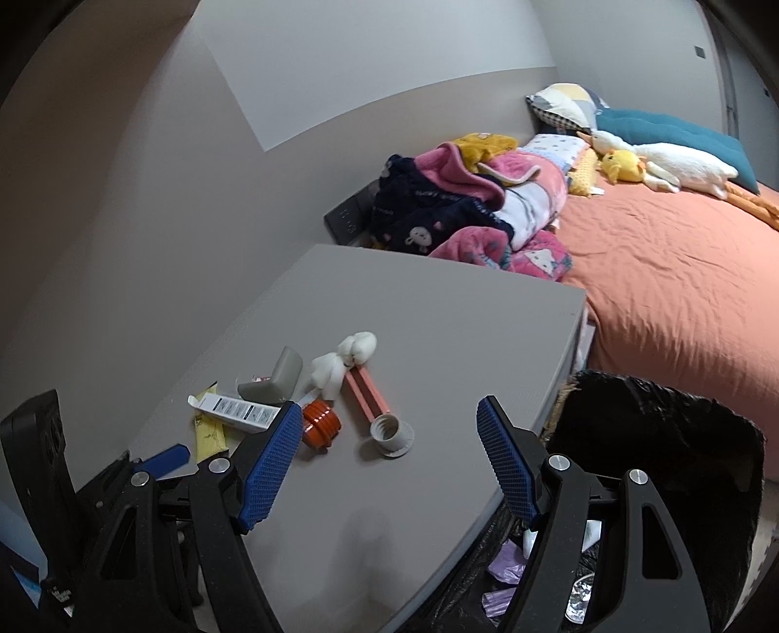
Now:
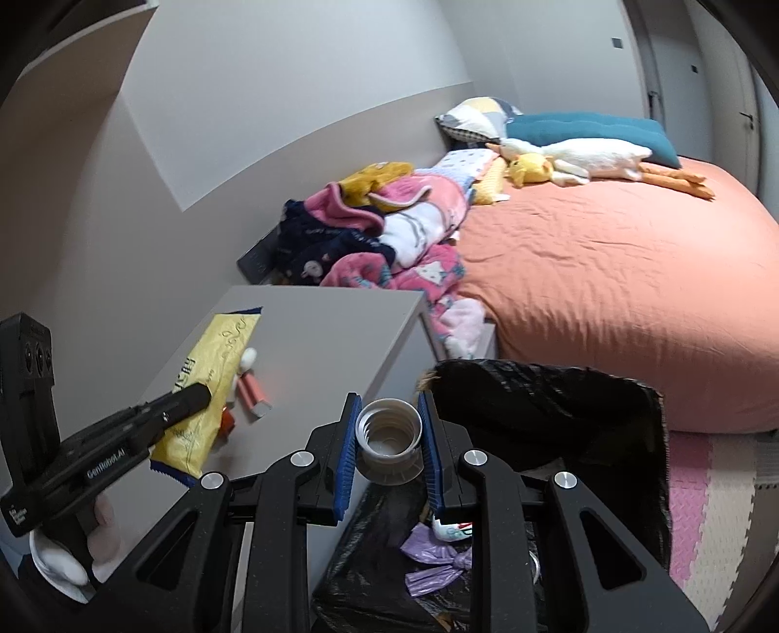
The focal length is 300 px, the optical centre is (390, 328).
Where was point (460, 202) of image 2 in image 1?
[563, 188]
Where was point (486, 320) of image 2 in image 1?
[588, 321]
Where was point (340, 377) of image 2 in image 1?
[503, 386]
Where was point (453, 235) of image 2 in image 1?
[554, 222]
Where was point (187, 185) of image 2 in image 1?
[270, 126]
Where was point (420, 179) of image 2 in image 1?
[526, 158]
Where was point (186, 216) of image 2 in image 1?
[269, 160]
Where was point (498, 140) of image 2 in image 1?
[589, 130]
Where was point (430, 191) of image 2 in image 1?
[539, 172]
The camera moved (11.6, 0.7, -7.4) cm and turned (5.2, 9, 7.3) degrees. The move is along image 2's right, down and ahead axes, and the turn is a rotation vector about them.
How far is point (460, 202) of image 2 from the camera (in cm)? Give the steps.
In image 1: (563, 188)
Lens distortion: too large to triangulate
Estimated depth ≈ 90.6 cm
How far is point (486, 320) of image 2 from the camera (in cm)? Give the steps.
In image 1: (588, 321)
Lens distortion: too large to triangulate
Estimated depth ≈ 71.8 cm
